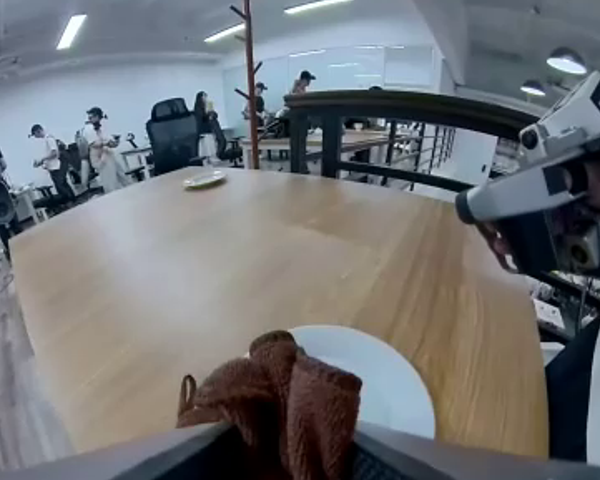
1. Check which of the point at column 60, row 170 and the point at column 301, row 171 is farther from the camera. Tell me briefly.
The more distant is the point at column 60, row 170.
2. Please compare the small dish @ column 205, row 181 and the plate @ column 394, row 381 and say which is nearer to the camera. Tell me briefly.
The plate is closest.
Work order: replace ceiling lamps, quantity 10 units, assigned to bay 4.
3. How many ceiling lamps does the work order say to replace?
10 units
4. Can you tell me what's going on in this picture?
A gripper holds a bunched brown cloth over a white plate on a wooden table, with people and desks in the workspace behind.
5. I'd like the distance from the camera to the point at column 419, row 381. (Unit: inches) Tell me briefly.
Its depth is about 6.6 in.
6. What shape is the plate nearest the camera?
It is round.
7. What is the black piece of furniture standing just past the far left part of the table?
An office chair
